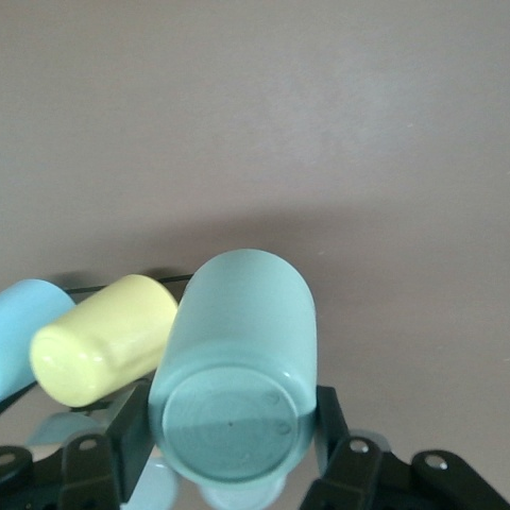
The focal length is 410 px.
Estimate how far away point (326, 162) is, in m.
0.370
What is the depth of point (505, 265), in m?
0.383
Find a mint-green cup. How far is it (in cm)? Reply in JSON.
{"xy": [233, 401], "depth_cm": 13.1}
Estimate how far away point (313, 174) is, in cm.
37.3
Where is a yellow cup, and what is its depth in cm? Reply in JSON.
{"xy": [107, 342], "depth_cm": 26.1}
